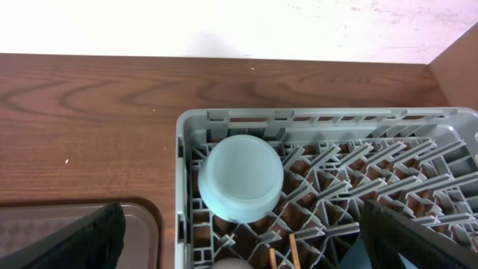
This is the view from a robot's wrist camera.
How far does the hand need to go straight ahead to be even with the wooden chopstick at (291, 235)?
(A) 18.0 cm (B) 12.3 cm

(A) 18.0 cm

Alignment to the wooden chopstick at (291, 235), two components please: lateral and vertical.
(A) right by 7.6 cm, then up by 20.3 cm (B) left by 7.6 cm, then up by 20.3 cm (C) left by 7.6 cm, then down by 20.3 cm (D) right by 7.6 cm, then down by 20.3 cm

(D) right by 7.6 cm, then down by 20.3 cm

